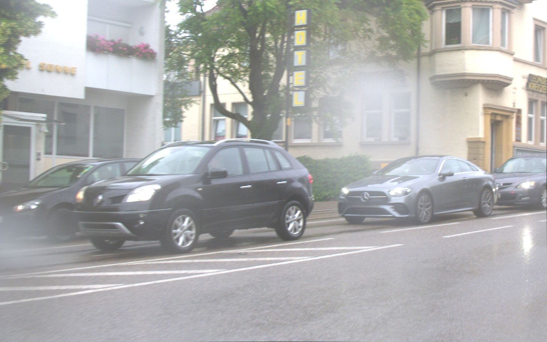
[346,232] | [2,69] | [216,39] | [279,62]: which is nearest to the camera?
[346,232]

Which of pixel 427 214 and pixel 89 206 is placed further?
pixel 427 214

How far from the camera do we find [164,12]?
33.0 meters

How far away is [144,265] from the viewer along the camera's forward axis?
1214 cm

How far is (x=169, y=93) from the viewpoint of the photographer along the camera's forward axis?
108 feet

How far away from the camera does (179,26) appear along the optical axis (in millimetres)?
38197

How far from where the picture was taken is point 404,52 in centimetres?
3761

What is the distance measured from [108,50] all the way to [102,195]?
696 inches

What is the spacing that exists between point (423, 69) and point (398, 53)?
8.89ft

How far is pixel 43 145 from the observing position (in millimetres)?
29050

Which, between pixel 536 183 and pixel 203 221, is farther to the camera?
pixel 536 183

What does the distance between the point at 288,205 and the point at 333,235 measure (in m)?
1.02

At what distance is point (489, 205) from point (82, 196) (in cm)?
1080

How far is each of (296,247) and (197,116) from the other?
3406cm

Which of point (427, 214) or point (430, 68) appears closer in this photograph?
point (427, 214)

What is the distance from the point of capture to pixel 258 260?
12799 millimetres

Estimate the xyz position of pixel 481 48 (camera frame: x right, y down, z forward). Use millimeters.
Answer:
(8159, -4582, 37936)

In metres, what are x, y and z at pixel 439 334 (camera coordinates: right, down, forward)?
(1.37, 1.35, 7.97)

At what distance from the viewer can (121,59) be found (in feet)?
103

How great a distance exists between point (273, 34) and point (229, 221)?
2233 cm

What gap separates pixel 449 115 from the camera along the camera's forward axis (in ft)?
128

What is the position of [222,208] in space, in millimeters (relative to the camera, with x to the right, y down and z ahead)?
(-732, 613, 14643)

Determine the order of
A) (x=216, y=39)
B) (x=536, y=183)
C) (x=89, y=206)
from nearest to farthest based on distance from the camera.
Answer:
(x=89, y=206), (x=536, y=183), (x=216, y=39)
